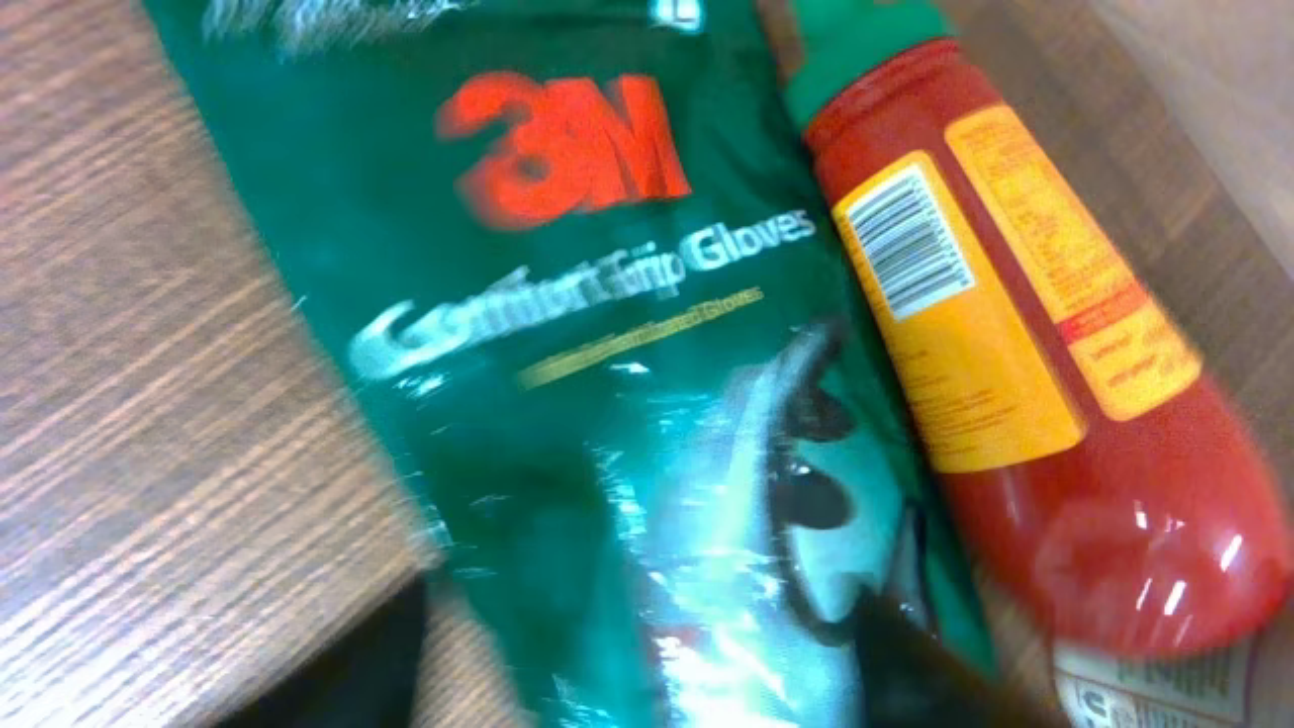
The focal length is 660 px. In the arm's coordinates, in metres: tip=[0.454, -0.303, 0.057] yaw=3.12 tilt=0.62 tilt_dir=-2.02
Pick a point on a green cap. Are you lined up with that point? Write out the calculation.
Green cap: pixel (846, 33)
Where the gripper would land, going straight down: (570, 547)
Error right in the picture ≈ 0.067 m
Error up in the picture ≈ 0.129 m
Picture right, in the arm's axes = (cos(yaw), sin(yaw)) = (cos(3.12), sin(3.12)) = (-1.000, 0.022)
Picture up, in the arm's axes = (-sin(yaw), cos(yaw)) = (-0.022, -1.000)
Move = error right × picture right + error up × picture up = 0.067 × (-1.000, 0.022) + 0.129 × (-0.022, -1.000) = (-0.070, -0.128) m
New position = tip + move = (0.454, -0.303) + (-0.070, -0.128) = (0.384, -0.431) m
Length of the move = √((-0.070)² + (-0.128)²) = 0.146 m
Lined up (within 0.02 m)? 0.146 ≥ 0.02, so no
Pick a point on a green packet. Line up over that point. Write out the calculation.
Green packet: pixel (518, 162)
Where the gripper would land, going straight down: (570, 547)
Error right in the picture ≈ -0.014 m
Error up in the picture ≈ 0.090 m
Picture right, in the arm's axes = (cos(yaw), sin(yaw)) = (cos(3.12), sin(3.12)) = (-1.000, 0.022)
Picture up, in the arm's axes = (-sin(yaw), cos(yaw)) = (-0.022, -1.000)
Move = error right × picture right + error up × picture up = -0.014 × (-1.000, 0.022) + 0.090 × (-0.022, -1.000) = (0.012, -0.090) m
New position = tip + move = (0.454, -0.303) + (0.012, -0.090) = (0.466, -0.393) m
Length of the move = √(0.012² + (-0.090)²) = 0.091 m
Already lined up (within 0.02 m)? 0.091 ≥ 0.02, so no
